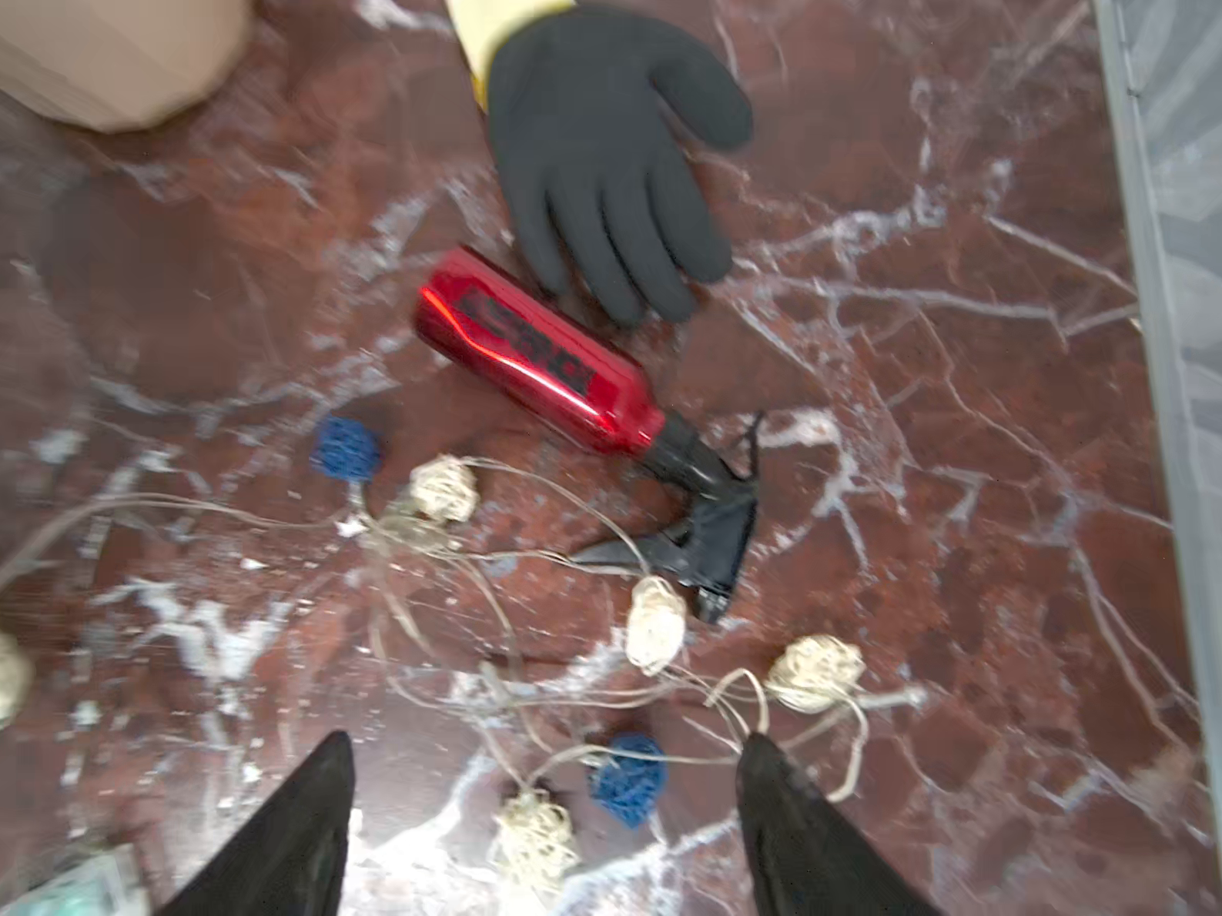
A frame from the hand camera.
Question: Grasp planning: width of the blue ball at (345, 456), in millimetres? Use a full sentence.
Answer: The span of the blue ball at (345, 456) from edge to edge is 29 millimetres.

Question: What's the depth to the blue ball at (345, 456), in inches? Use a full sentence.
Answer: The distance from the camera to the blue ball at (345, 456) is 9.4 inches.

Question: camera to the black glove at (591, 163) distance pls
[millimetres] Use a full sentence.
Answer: The black glove at (591, 163) appears at a camera distance of 260 millimetres.

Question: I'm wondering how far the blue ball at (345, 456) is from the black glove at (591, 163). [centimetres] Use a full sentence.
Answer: Taking depth into account, the black glove at (591, 163) and the blue ball at (345, 456) are 18.1 centimetres apart.

